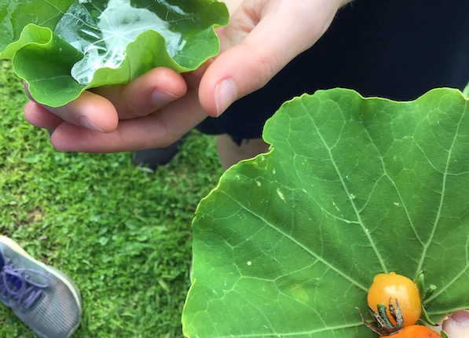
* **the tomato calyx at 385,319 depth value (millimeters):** 329
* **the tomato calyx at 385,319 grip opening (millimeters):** 17
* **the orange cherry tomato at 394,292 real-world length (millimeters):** 25
